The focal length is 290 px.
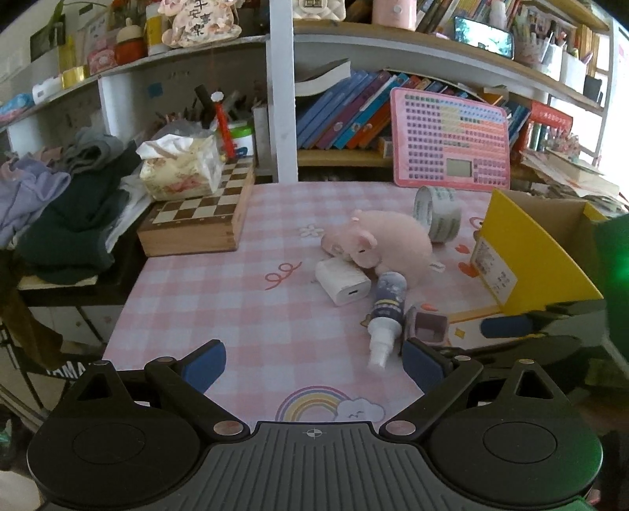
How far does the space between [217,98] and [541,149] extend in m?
0.880

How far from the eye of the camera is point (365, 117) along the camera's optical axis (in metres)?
0.580

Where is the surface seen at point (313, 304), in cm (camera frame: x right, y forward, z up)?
(-0.3, 32.3, -3.6)

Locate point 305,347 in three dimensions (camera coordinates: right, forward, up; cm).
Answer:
(-1.0, 27.8, -7.4)

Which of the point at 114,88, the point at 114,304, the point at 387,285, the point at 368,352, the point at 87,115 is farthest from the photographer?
the point at 87,115

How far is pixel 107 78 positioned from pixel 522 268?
0.848 m

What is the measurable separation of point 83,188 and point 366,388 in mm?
514

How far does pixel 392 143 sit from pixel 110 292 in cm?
59.1

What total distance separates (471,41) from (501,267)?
20.22 inches

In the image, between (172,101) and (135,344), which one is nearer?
(135,344)

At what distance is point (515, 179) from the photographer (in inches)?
24.11

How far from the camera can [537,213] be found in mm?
329

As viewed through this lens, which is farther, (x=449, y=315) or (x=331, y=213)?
(x=331, y=213)

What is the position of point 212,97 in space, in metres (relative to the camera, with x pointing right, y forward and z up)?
(-0.198, 0.469, 0.335)

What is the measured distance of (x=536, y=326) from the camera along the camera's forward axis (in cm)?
17.2

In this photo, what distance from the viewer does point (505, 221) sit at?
0.958 ft

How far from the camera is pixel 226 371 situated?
255 mm

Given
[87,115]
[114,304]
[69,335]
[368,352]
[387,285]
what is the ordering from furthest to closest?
[69,335], [87,115], [114,304], [387,285], [368,352]

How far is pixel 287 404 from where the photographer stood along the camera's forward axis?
23.2 cm

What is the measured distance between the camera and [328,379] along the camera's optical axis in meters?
0.251

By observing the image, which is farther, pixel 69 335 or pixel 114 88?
pixel 69 335

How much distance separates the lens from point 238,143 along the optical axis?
574 millimetres

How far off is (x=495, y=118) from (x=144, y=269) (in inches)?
30.83
